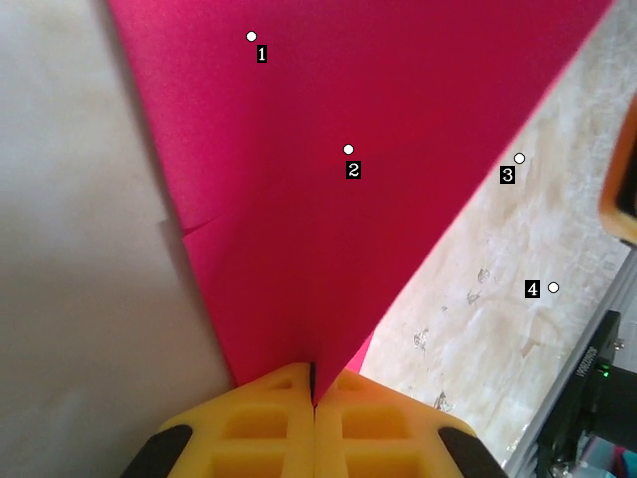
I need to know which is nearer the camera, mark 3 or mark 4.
Mark 3.
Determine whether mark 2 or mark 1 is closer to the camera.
Mark 1.
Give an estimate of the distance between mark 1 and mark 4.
9.5 inches.
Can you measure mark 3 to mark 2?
4.4 inches.
